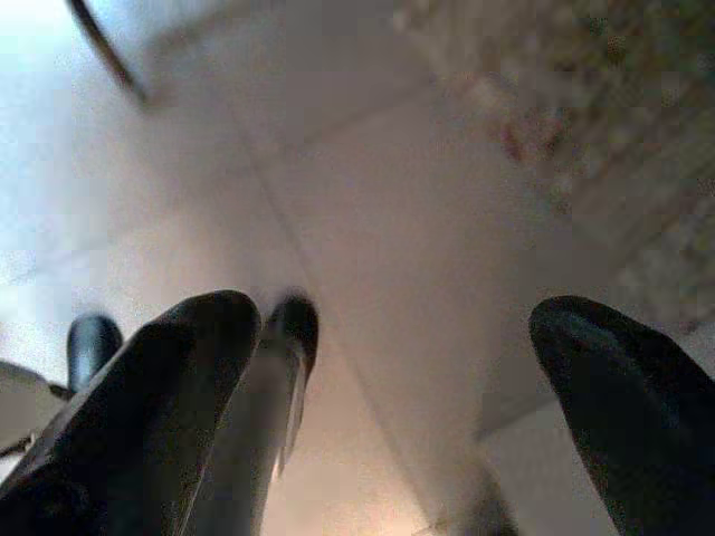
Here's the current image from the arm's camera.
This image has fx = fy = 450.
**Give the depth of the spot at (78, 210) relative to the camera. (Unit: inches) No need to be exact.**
24 inches

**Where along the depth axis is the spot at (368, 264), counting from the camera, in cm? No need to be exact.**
63 centimeters

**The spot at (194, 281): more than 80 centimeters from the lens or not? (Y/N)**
N

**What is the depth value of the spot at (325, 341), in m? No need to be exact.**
0.63 meters

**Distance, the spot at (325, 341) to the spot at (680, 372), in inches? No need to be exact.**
23 inches

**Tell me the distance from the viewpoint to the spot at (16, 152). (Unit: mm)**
620 millimeters

